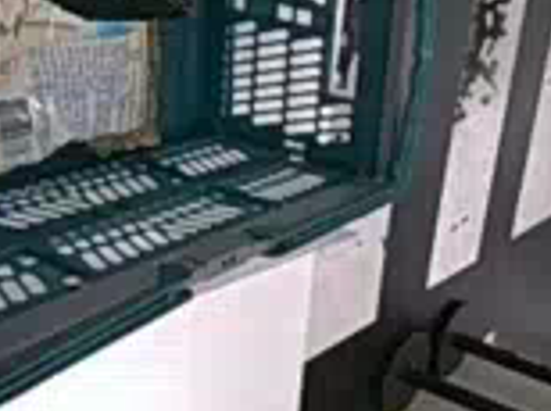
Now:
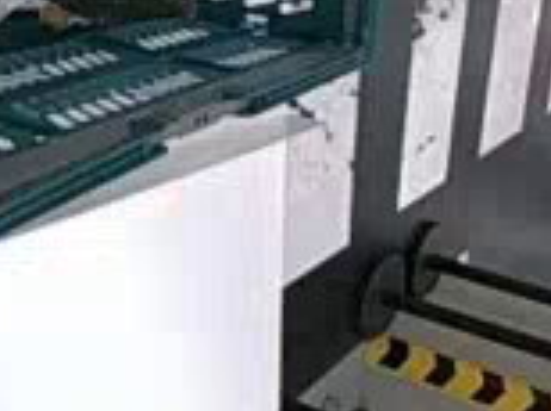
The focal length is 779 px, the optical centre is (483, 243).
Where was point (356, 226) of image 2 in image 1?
[384, 301]
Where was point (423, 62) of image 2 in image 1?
[463, 144]
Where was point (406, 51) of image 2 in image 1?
[446, 134]
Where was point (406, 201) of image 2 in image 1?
[436, 279]
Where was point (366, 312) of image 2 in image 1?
[388, 389]
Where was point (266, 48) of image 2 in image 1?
[302, 176]
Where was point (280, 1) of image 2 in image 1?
[319, 132]
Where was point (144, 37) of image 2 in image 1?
[185, 161]
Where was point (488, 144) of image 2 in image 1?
[521, 226]
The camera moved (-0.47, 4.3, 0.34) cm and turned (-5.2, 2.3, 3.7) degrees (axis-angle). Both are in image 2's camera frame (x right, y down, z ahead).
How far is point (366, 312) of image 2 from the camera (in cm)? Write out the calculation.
Match in image 1: (388, 389)
Lens distortion: small
Without the rotation = (388, 389) rotated by (5.2, -2.3, -3.7) degrees = (365, 324)
Shift in y = 324 − 312 = 12 px
Pixels from centre = 324 − 243 = 81 px
Depth = (focal length × move down − pixels from centre × move ahead) / shift = (779 × 4.3 − 81 × 0.34) / 12 = (3349.7 − 27.54) / 12 = 3322.16 / 12 = 276.8 cm
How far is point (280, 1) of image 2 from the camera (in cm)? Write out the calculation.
Match in image 1: (319, 132)
Lens distortion: small
Without the rotation = (319, 132) rotated by (5.2, -2.3, -3.7) degrees = (274, 70)
Shift in y = 70 − 1 = 69 px
Pixels from centre = 70 − 243 = -173 px
Depth = (focal length × move down − pixels from centre × move ahead) / shift = (779 × 4.3 − (-173) × 0.34) / 69 = (3349.7 − (-58.82)) / 69 = 3408.52 / 69 = 49.4 cm
